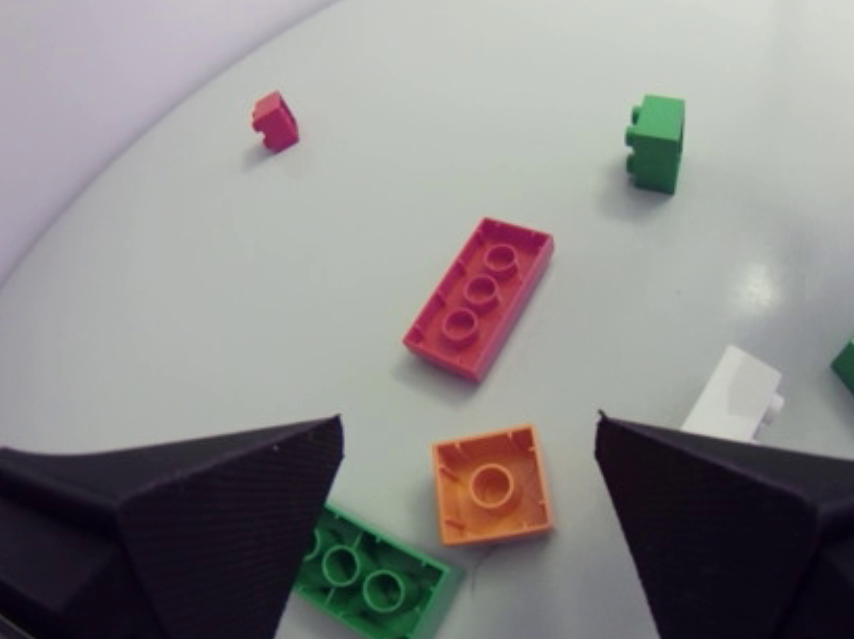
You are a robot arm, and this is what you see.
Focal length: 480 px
How broad is the orange square plastic brick at <495, 508>?
3.1 cm.
i need the depth for the orange square plastic brick at <495, 508>
12.4 cm.
